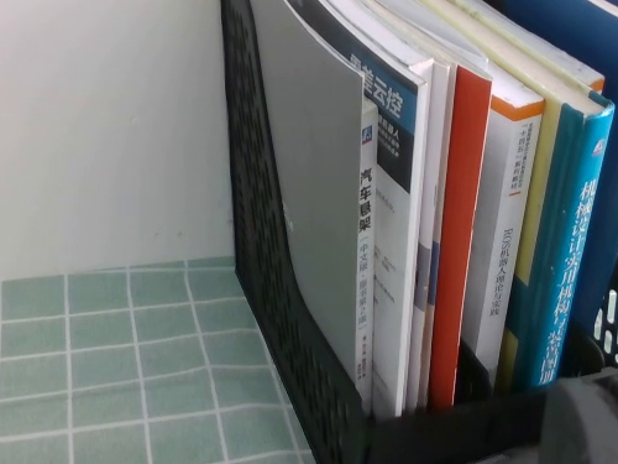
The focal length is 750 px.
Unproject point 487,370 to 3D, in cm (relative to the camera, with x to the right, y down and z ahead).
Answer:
(10.9, 8.5, 45.9)

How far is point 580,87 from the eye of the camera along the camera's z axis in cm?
37.0

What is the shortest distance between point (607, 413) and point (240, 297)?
1.846ft

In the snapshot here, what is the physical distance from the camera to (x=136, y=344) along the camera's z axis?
593mm

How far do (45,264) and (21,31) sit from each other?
200 mm

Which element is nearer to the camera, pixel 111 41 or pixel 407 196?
pixel 407 196

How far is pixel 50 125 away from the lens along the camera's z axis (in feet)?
1.877

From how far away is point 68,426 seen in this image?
0.521 meters

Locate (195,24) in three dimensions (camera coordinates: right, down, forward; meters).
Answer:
(-0.083, -0.153, 0.558)

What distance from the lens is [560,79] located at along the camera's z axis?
381mm

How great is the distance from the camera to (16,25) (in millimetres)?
525

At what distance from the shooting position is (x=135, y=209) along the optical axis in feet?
2.087

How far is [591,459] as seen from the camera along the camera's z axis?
0.089 metres

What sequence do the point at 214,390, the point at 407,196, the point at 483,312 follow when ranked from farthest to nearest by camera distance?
1. the point at 214,390
2. the point at 483,312
3. the point at 407,196

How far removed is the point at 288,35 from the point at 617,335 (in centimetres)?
35.8

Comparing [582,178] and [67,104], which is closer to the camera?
[582,178]

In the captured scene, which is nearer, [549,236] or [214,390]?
[549,236]

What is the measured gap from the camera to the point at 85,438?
51.4 centimetres

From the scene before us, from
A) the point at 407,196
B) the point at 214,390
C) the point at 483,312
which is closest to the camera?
the point at 407,196

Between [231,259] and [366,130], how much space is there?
1.201 ft

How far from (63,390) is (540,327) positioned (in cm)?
33.7

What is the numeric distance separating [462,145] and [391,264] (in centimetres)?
7.3

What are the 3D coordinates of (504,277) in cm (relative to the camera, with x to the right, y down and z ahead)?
(11.2, 2.6, 43.0)
